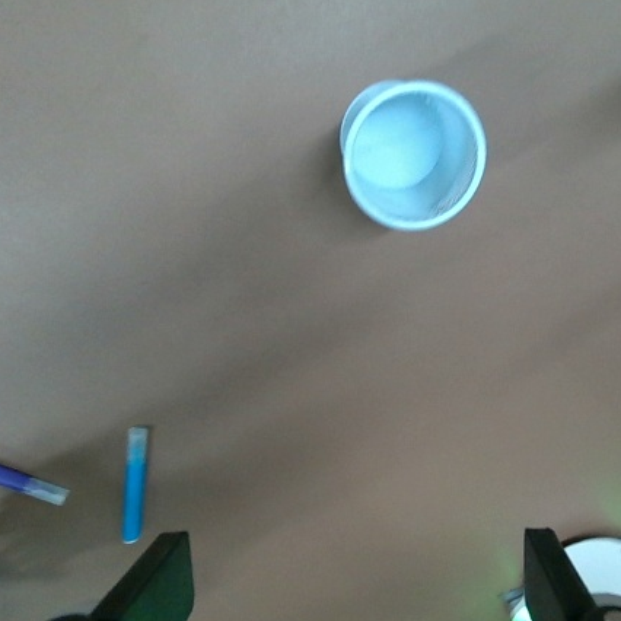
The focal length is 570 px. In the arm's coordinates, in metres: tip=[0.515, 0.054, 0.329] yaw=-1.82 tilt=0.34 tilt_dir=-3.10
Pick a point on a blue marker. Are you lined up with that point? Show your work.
Blue marker: at (137, 438)
Where the gripper would land: (336, 236)
Gap right in the image ~ -0.191 m
Gap up in the image ~ -0.179 m
Image right, in the arm's axes = (cos(yaw), sin(yaw)) = (cos(-1.82), sin(-1.82)) = (-0.247, -0.969)
Image up, in the arm's axes = (-sin(yaw), cos(yaw)) = (0.969, -0.247)
Move = gap right * image right + gap up * image up = -0.191 * (-0.247, -0.969) + (-0.179) * (0.969, -0.247) = (-0.126, 0.229) m
New position = tip + move = (0.515, 0.054) + (-0.126, 0.229) = (0.389, 0.283) m
Distance to move = sqrt((-0.126)**2 + 0.229**2) = 0.261 m
Lined up (within 0.02 m)? 0.261 >= 0.02, so no
